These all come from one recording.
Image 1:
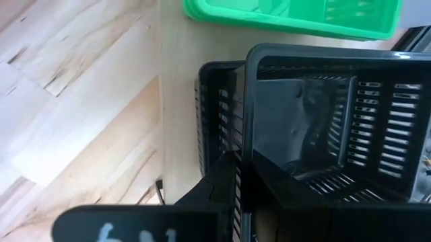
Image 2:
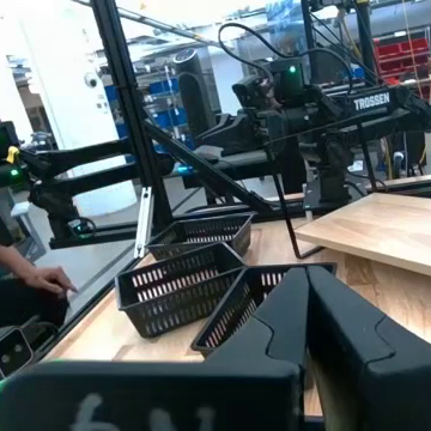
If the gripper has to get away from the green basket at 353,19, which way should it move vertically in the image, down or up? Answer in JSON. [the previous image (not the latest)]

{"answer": "down"}

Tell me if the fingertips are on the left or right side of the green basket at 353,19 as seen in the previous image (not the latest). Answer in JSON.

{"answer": "left"}

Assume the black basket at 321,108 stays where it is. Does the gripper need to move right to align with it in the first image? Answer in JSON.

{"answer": true}

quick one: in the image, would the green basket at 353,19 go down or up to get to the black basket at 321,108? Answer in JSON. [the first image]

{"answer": "down"}

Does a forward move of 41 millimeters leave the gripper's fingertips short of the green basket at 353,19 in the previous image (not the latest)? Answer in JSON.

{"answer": true}

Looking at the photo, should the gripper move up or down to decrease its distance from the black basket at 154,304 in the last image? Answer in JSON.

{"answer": "down"}

